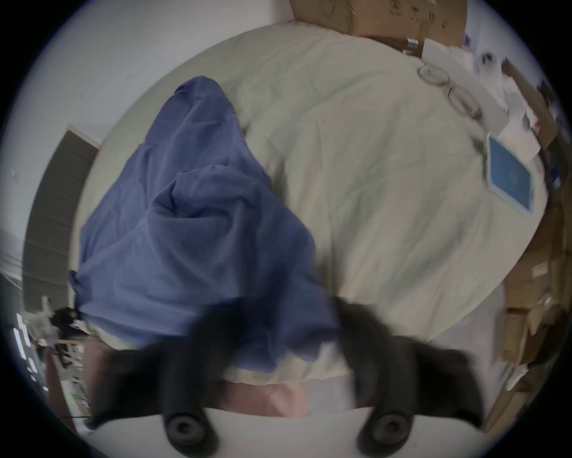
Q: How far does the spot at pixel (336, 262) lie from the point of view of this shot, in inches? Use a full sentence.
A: The spot at pixel (336, 262) sits 4.9 in from the camera.
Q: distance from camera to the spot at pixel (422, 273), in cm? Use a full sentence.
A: In this image, the depth of the spot at pixel (422, 273) is roughly 10.7 cm.
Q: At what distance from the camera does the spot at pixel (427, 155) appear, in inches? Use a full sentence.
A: Measured from the camera, the spot at pixel (427, 155) is 4.9 in away.
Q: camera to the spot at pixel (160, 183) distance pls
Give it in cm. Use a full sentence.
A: Looking through the camera, the spot at pixel (160, 183) is about 19.2 cm away.
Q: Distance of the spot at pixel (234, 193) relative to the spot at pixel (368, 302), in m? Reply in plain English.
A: Straight-line distance, the spot at pixel (368, 302) to the spot at pixel (234, 193): 0.170 m.
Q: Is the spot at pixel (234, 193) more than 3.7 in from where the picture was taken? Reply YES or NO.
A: YES
